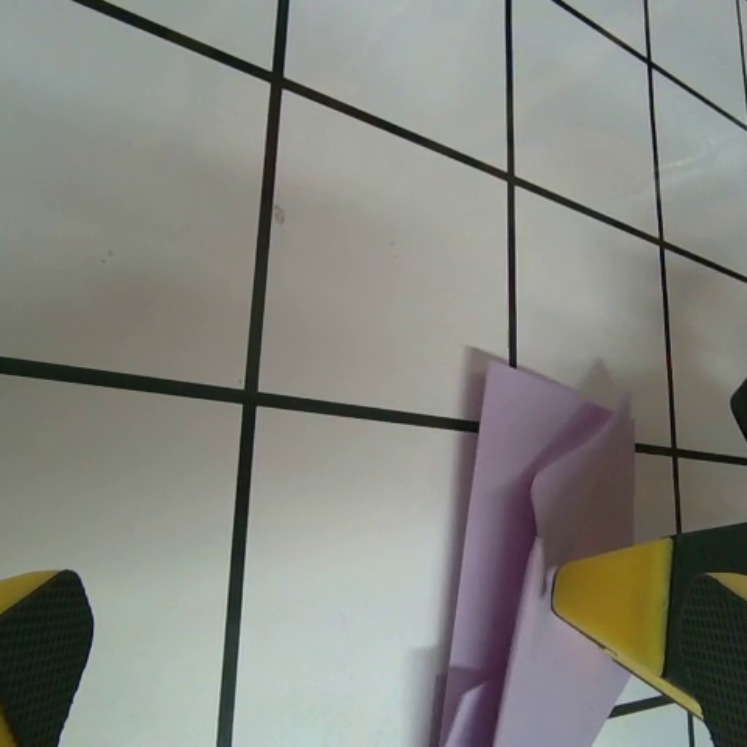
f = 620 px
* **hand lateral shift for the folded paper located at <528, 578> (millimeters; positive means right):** 50
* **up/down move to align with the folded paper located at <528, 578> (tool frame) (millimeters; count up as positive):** -83
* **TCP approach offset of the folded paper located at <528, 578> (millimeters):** 89
